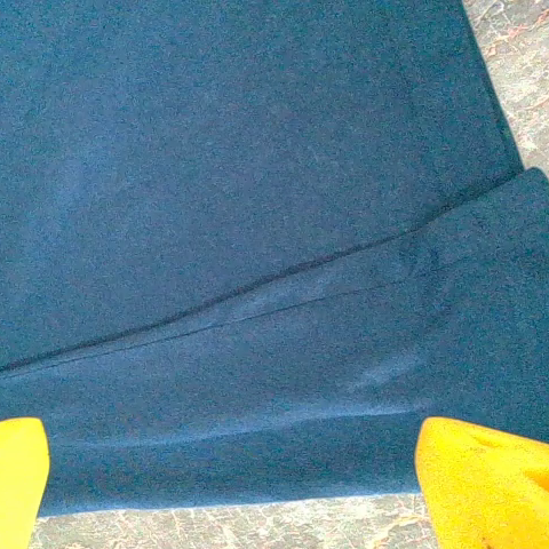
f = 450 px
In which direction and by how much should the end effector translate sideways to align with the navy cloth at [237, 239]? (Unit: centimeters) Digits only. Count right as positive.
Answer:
0.3
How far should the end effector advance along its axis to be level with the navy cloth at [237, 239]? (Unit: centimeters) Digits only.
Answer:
13.2
